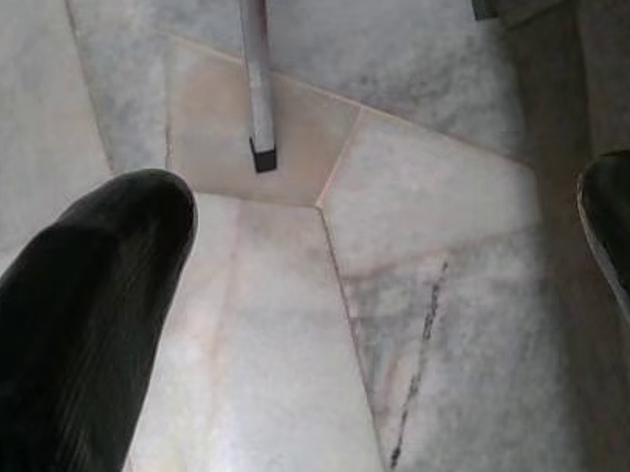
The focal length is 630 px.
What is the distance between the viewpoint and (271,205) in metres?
0.61

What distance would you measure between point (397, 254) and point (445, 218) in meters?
0.06

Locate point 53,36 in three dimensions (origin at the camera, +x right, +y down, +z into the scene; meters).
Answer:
(-0.246, -0.188, 0.576)

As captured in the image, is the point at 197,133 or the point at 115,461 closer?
the point at 115,461

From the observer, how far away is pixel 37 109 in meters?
0.58

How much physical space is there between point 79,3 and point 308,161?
262mm

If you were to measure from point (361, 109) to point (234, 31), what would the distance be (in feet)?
0.47

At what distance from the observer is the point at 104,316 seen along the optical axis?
0.07 metres

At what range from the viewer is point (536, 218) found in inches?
25.37

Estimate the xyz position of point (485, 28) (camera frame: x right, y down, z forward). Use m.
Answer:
(0.171, -0.209, 0.619)

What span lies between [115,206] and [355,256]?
54.6cm

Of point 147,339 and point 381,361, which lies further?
point 381,361

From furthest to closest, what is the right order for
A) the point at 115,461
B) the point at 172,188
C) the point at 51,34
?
1. the point at 51,34
2. the point at 172,188
3. the point at 115,461

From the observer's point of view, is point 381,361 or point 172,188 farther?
point 381,361

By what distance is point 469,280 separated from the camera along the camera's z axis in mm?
642

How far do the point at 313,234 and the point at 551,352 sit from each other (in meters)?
0.28

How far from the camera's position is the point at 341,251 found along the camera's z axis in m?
0.62

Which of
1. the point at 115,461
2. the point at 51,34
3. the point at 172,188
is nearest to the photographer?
the point at 115,461

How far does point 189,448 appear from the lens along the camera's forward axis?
62.2 cm

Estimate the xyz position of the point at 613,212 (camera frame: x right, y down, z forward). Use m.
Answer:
(0.043, -0.003, 0.090)

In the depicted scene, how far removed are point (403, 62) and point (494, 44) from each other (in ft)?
0.32

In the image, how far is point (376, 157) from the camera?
61.6 centimetres

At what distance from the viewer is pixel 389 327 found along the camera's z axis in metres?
0.64
